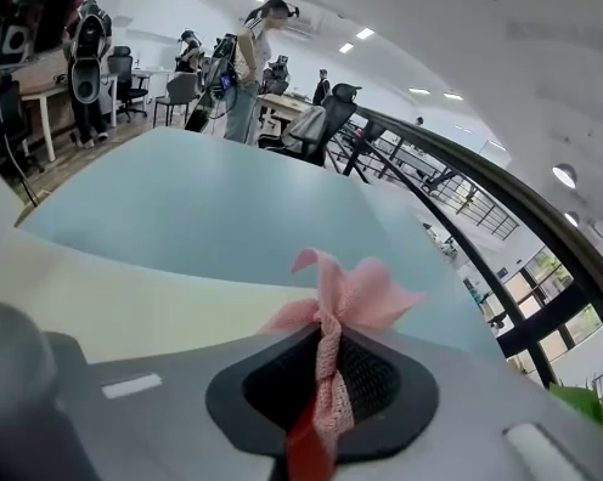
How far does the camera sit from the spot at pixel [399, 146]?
253.9 centimetres
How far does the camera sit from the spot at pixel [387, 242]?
34.7 centimetres
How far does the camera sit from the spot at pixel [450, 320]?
23.4 centimetres
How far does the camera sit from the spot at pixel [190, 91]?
176.3 centimetres
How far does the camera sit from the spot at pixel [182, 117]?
249.9 centimetres
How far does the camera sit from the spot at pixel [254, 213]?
28.4 centimetres
